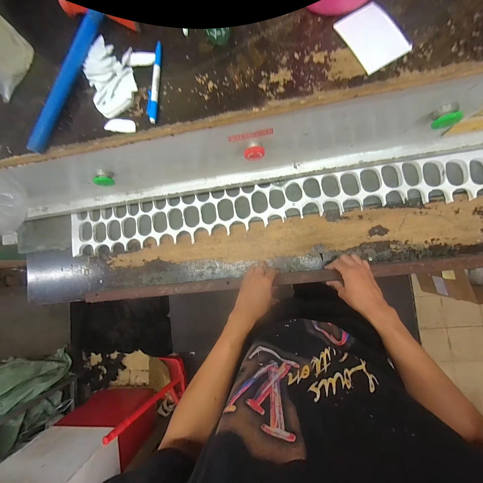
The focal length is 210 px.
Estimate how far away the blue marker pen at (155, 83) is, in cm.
32.5
